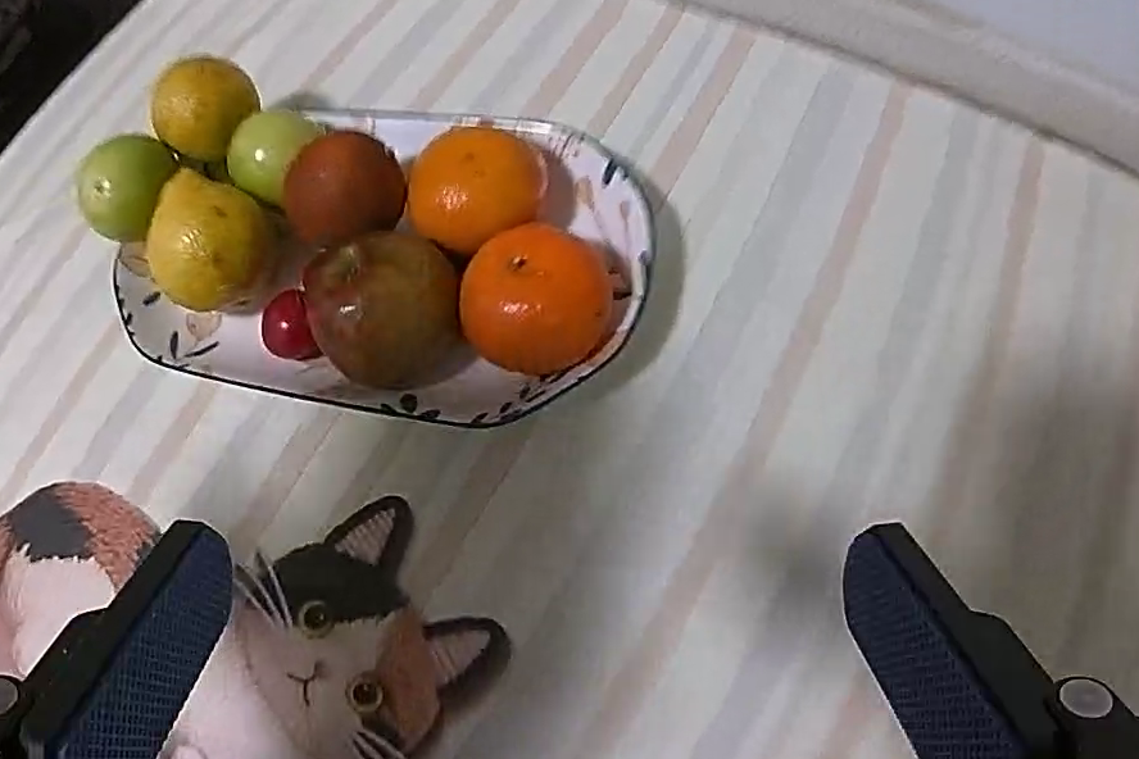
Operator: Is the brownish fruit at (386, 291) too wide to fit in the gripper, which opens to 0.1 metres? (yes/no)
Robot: No.
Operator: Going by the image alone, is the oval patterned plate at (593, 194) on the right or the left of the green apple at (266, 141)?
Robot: Right.
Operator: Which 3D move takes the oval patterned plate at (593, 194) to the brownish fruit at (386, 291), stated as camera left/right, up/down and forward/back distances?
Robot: 0.083 metres left, then 0.046 metres down, then 0.062 metres back.
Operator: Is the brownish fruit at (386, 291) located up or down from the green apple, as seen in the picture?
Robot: Down.
